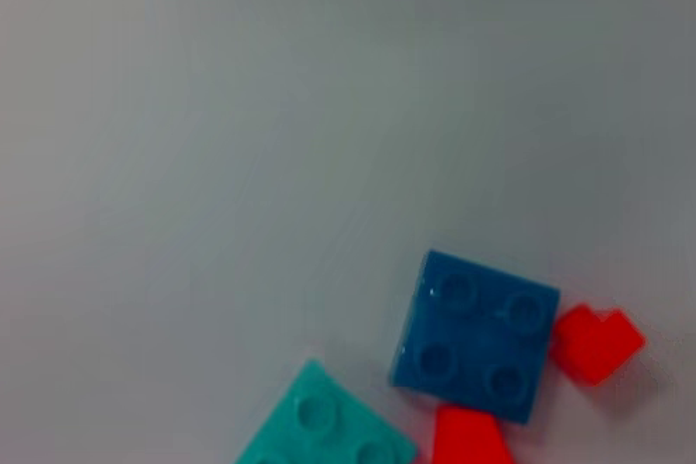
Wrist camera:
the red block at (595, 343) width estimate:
2 cm.
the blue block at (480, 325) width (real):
3 cm.
